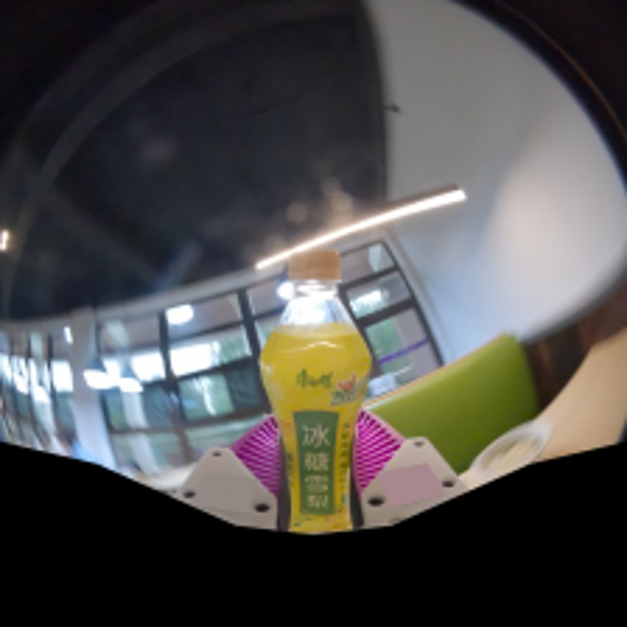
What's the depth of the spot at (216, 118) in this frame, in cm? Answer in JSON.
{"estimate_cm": 148.6}
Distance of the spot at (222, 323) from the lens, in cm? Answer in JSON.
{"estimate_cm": 344.1}
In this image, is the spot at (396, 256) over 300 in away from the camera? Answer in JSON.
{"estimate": false}
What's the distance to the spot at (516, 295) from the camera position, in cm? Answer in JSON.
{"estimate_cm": 134.3}
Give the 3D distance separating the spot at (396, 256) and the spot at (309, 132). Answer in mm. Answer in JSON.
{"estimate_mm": 2251}
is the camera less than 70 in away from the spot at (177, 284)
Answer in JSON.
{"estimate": false}
